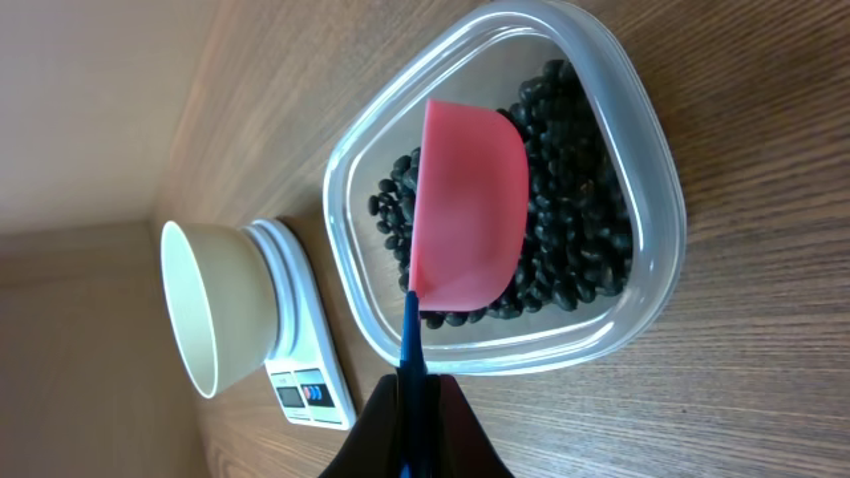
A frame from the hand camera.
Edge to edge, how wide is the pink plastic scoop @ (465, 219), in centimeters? Looks like 3.5 cm.
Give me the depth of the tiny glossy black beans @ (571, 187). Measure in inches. 5.9 in or so.
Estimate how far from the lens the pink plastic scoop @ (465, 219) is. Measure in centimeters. Looks like 12.7 cm.
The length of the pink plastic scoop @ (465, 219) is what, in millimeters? About 66 mm.
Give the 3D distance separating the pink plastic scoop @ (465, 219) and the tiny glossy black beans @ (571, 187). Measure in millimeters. approx 48 mm
